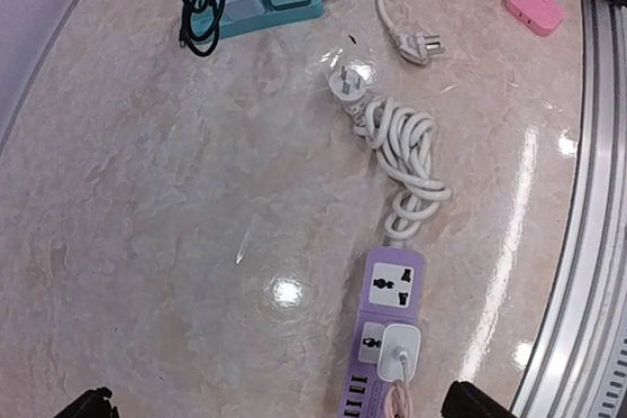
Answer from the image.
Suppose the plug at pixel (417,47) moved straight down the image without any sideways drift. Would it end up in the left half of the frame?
no
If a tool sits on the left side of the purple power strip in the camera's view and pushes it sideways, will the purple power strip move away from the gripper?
yes
